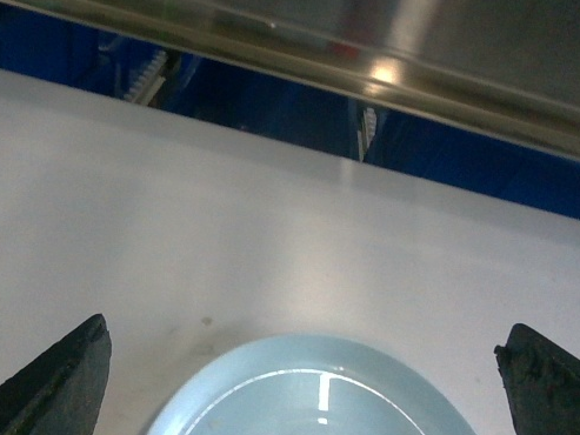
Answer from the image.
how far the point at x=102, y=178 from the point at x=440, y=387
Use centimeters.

25.5 cm.

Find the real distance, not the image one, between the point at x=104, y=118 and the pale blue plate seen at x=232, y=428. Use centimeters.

25.1 cm.

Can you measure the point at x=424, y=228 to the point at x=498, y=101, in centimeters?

10.6 cm.

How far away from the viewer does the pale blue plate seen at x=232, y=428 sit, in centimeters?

23.1 cm.

